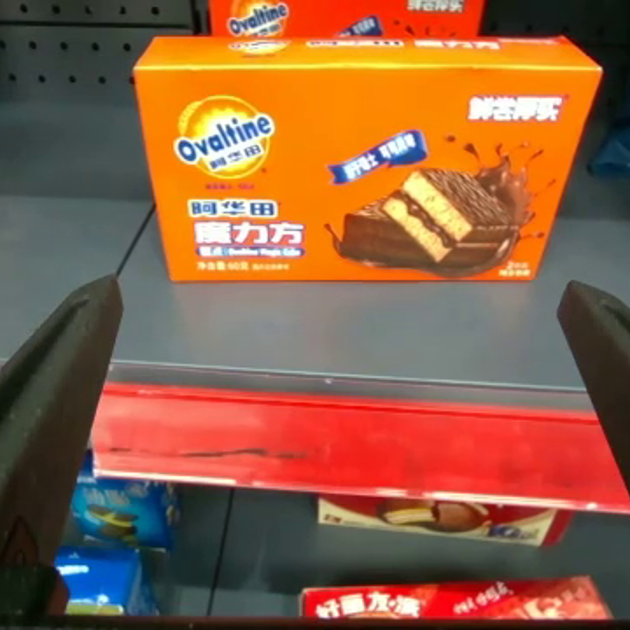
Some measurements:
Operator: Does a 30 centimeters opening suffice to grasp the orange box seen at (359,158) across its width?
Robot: yes
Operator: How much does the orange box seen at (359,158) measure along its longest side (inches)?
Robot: I'd put the orange box seen at (359,158) at 7.3 inches.
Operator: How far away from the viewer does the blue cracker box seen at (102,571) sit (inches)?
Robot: 19.2 inches or so.
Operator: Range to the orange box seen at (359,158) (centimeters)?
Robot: Estimated at 24.5 centimeters.
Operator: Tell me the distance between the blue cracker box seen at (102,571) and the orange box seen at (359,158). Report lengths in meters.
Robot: Just about 0.425 meters.
